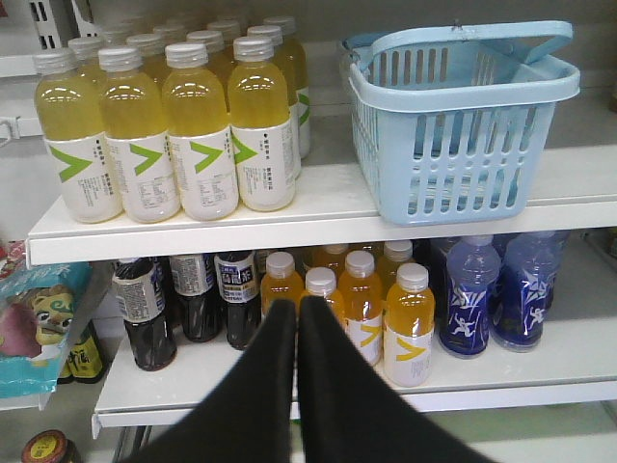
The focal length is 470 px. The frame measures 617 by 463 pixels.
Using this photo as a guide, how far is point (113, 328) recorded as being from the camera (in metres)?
1.053

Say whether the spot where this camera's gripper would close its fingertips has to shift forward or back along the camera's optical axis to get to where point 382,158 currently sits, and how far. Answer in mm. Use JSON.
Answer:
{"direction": "forward", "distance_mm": 344}

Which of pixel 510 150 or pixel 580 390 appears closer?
pixel 510 150

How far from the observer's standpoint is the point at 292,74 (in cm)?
56.3

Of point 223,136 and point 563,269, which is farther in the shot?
point 563,269

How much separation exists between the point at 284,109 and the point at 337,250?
0.846 feet

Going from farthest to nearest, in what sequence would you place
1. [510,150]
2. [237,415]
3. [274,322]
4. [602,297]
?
[602,297] → [510,150] → [274,322] → [237,415]

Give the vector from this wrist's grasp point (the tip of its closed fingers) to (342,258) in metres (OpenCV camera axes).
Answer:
(0.067, 0.037, 0.572)

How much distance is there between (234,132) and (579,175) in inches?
16.46

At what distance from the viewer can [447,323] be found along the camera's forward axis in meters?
0.718

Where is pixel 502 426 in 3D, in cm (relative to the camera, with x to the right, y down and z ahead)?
(39.0, 40.4, 90.5)

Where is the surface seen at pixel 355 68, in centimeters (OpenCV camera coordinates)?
(5.9, -14.5, 48.0)

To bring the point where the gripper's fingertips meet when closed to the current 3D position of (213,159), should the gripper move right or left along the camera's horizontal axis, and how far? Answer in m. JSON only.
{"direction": "left", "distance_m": 0.086}

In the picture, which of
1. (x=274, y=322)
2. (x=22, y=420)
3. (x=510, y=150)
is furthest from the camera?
(x=22, y=420)

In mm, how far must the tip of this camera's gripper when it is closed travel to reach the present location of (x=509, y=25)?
372

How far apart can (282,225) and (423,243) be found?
33.2 cm

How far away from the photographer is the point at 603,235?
0.936 meters

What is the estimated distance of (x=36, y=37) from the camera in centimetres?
76.1

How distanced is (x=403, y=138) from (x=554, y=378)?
47.7cm

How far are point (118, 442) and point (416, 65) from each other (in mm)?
861

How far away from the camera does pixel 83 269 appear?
2.705ft

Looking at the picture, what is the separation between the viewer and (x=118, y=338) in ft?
3.460

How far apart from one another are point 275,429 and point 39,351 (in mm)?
714

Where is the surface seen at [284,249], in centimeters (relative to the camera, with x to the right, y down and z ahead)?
(-1.8, 5.6, 72.6)

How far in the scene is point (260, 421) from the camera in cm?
6.7

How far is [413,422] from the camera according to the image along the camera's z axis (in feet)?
0.222

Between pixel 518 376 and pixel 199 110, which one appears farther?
pixel 518 376
